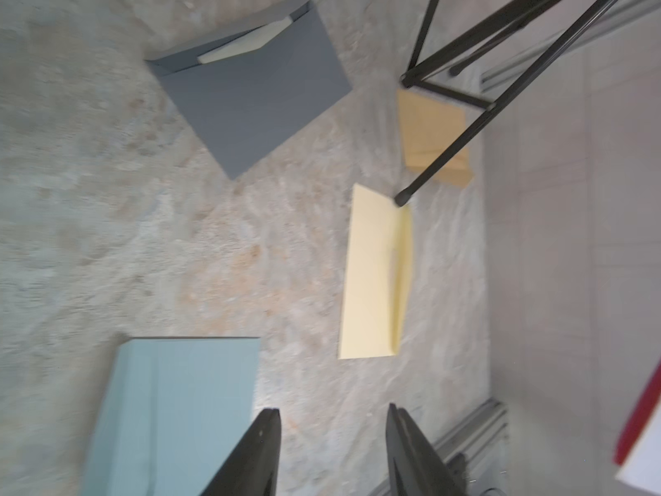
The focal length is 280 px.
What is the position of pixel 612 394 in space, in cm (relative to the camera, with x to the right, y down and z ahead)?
(54.0, 26.1, 50.6)

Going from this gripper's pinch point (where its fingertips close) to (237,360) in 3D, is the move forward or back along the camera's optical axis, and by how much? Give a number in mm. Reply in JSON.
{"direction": "forward", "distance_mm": 176}

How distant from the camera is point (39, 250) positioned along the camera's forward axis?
19.1cm

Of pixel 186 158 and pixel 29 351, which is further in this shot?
pixel 186 158

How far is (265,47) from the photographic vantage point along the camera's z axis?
30.1 centimetres

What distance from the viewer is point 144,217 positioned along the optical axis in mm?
230

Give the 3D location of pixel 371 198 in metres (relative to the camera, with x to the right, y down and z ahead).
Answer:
(0.057, -0.064, 0.392)

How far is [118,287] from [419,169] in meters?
0.425

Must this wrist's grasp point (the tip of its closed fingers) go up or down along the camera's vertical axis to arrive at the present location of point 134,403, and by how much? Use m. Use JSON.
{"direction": "down", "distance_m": 0.061}

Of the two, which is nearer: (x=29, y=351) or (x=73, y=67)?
(x=29, y=351)

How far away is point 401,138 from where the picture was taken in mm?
437

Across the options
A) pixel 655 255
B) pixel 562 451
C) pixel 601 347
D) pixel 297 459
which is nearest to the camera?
pixel 297 459

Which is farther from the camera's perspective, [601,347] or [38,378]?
[601,347]

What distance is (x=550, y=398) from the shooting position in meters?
0.581

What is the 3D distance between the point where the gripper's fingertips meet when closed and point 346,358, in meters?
0.273

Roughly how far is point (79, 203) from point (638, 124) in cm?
79.4

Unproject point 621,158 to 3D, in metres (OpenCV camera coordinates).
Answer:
(0.530, -0.153, 0.502)

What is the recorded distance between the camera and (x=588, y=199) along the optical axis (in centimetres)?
53.6

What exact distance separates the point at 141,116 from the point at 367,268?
283 mm

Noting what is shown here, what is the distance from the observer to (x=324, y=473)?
325 millimetres

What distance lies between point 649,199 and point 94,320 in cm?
78.8

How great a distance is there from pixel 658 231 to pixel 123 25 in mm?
774

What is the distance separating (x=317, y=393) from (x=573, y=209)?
604mm

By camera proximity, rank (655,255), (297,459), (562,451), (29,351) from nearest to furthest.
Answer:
(29,351)
(297,459)
(655,255)
(562,451)

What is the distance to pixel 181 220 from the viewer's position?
0.808 ft

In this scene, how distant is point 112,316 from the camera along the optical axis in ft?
0.701

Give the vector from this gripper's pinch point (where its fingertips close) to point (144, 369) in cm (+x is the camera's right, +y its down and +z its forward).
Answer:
(-15.3, 3.8, 13.0)
